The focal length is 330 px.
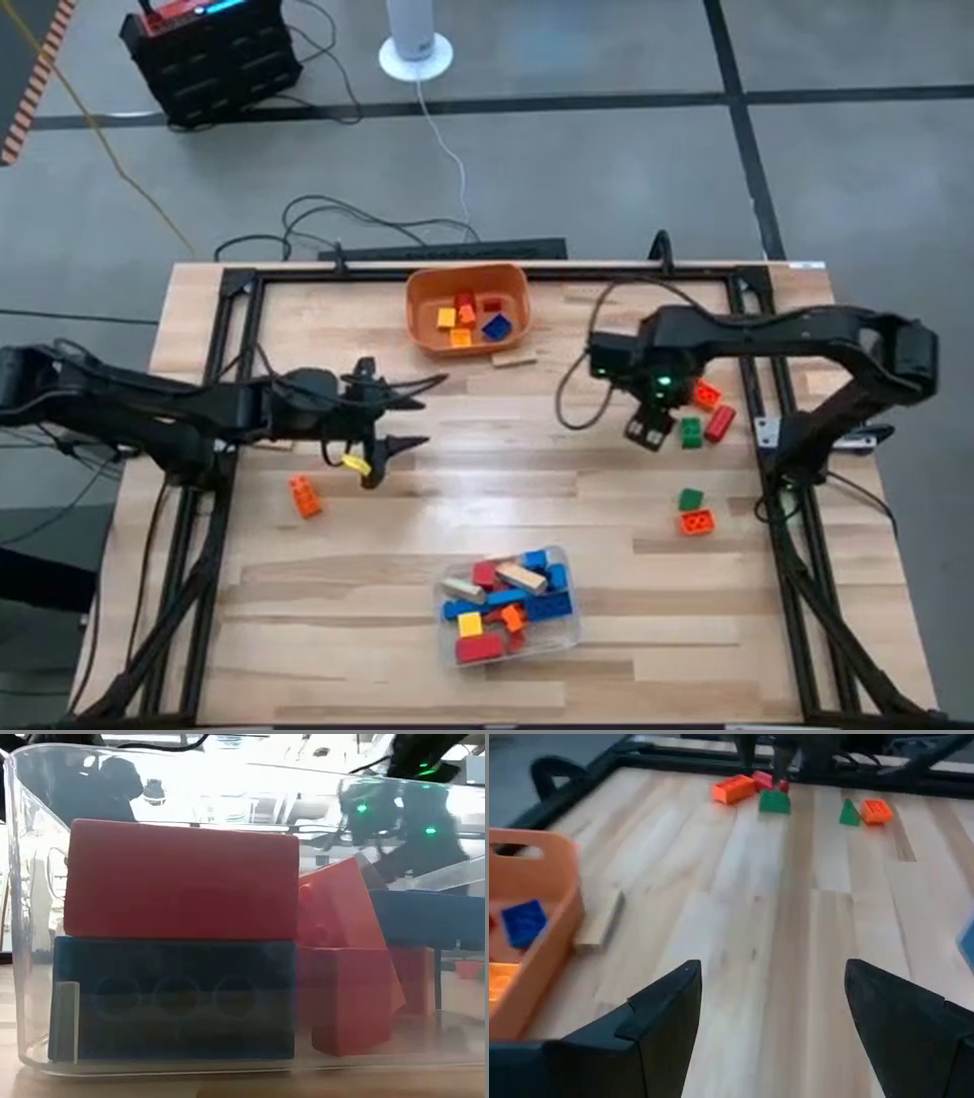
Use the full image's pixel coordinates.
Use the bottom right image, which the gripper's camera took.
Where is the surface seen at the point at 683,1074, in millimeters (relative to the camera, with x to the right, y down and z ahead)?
(-13, 42, 87)

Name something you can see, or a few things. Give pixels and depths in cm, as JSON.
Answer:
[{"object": "tan block", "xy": [600, 920], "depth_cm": 30.5}]

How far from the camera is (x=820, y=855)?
0.409 m

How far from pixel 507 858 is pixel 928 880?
44.2 cm

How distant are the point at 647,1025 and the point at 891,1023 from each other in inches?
2.24

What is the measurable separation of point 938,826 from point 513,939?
1.782 ft

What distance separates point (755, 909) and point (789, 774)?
1.134 ft

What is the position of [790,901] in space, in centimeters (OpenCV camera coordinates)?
(6.3, -1.6, 34.7)

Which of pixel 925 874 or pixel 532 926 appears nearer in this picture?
pixel 532 926

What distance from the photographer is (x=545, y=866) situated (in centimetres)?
30.5

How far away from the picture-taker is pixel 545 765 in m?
0.520

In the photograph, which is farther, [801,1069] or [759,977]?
[759,977]

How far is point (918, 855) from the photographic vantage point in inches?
16.25

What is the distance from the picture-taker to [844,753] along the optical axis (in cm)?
59.3

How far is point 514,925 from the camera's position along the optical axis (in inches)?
11.22

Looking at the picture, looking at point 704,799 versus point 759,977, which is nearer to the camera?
point 759,977

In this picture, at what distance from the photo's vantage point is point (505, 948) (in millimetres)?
294

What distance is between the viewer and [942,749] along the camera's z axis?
513mm
